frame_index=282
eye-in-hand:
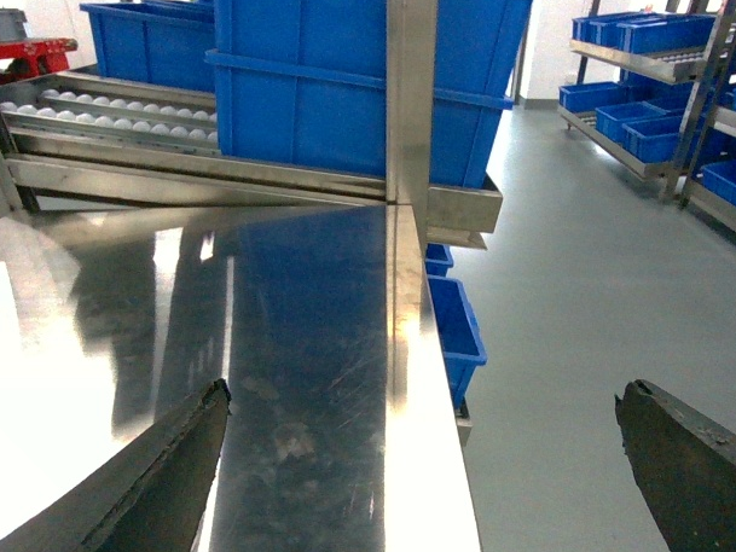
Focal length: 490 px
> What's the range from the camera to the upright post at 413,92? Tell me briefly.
0.668 m from the camera.
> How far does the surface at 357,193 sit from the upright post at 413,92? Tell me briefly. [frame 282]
Close to 0.190 m.
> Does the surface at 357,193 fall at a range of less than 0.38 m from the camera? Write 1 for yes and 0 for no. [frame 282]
0
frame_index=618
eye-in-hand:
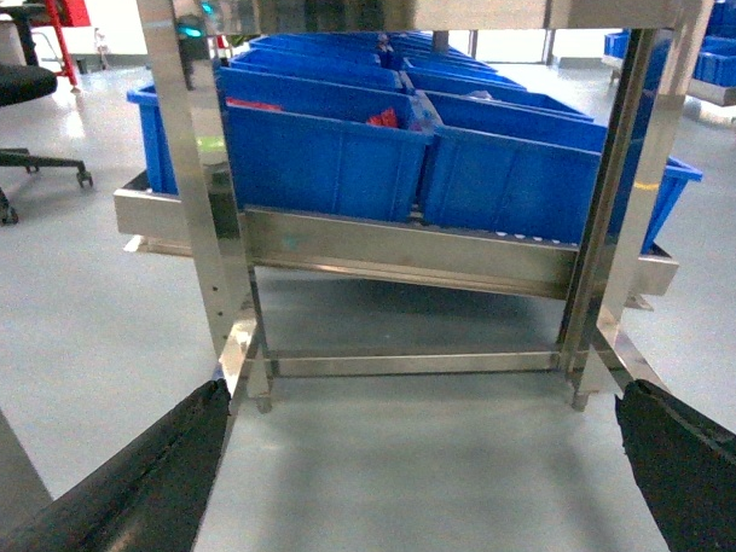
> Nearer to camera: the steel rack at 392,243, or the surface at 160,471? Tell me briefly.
The nearer one is the surface at 160,471.
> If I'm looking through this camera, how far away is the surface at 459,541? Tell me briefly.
Approximately 0.662 m.
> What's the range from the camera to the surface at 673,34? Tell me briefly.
That's 0.568 m.
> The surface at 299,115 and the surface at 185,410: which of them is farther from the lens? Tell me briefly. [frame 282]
Looks like the surface at 299,115.
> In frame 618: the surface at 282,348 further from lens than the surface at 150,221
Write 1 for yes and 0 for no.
1
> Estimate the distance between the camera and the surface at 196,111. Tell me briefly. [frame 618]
Estimated at 0.597 m.
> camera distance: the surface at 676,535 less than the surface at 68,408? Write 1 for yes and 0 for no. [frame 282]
1
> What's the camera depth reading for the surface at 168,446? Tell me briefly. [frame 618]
It's roughly 0.079 m from the lens.
